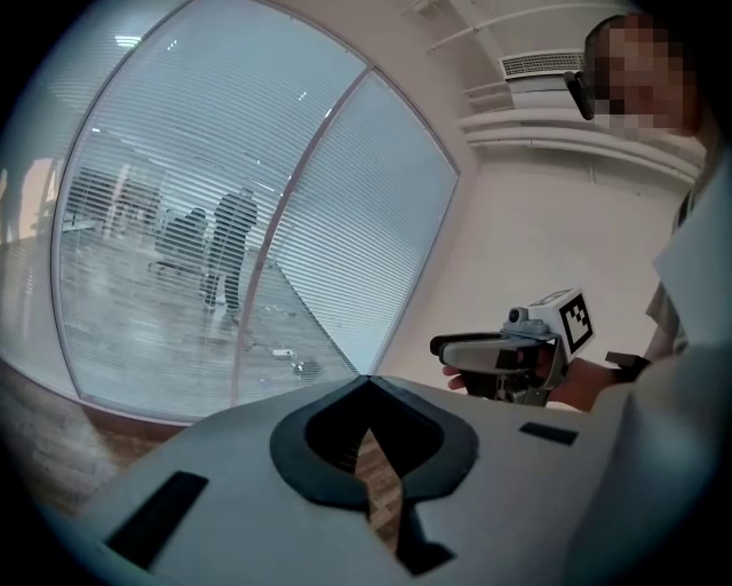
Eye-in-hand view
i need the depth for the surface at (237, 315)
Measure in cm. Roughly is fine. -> 72 centimeters
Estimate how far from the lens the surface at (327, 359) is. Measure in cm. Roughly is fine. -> 118 centimeters
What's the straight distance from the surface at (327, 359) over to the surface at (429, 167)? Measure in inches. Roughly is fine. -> 64 inches
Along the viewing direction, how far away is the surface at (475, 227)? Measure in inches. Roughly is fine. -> 57 inches
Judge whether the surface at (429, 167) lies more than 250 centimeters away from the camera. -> No
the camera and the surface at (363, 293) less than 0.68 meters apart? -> No
